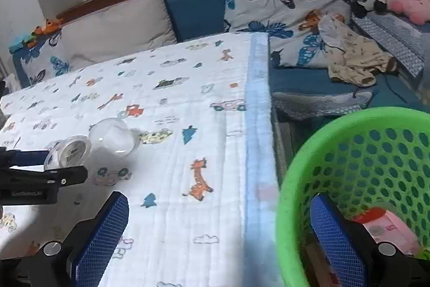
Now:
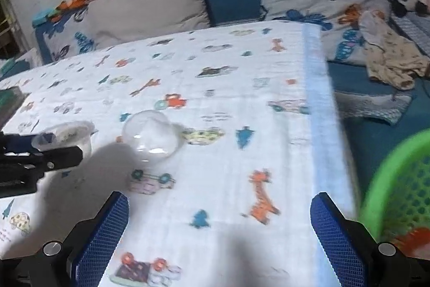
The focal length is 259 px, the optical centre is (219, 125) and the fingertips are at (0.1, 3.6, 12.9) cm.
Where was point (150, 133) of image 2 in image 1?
[112, 137]
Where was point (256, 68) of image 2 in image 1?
[205, 76]
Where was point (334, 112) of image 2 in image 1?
[269, 107]
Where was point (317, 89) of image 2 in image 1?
[257, 89]
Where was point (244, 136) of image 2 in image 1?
[189, 133]
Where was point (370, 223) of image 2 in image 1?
[286, 193]
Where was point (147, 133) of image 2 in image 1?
[109, 137]
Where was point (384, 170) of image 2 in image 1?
[305, 148]
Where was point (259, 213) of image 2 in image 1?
[197, 192]
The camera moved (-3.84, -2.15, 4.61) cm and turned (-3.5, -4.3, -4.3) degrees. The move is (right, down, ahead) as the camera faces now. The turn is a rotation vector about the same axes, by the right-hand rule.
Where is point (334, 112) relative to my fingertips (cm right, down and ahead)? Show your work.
Same point in image 1: (269, 107)
Lens distortion: too large to triangulate
Depth by eye ≈ 25.9 cm
Right of the camera ≈ 12.4 cm
Down from the camera ≈ -1.3 cm
Offset = (right, down, depth) − fingertips = (12.4, -1.3, 25.9) − (0.1, 3.6, 12.9) = (12.3, -4.9, 13.0) cm
Between the fingers? no
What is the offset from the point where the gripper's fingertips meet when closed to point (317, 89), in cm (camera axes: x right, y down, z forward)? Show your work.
Same point in image 1: (257, 89)
Lens distortion: too large to triangulate
Depth by eye ≈ 29.5 cm
Right of the camera ≈ 11.9 cm
Down from the camera ≈ -4.2 cm
Offset = (right, down, depth) − fingertips = (11.9, -4.2, 29.5) − (0.1, 3.6, 12.9) = (11.8, -7.8, 16.6) cm
Between the fingers? no
